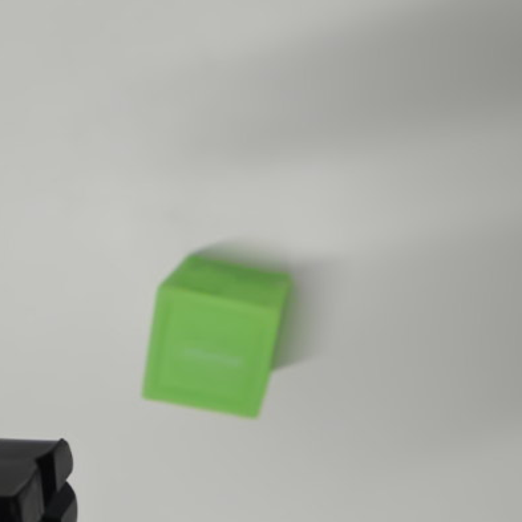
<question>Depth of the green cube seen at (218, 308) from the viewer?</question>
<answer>About 28.6 cm.</answer>
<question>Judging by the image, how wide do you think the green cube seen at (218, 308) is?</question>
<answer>Somewhere near 5.1 cm.</answer>
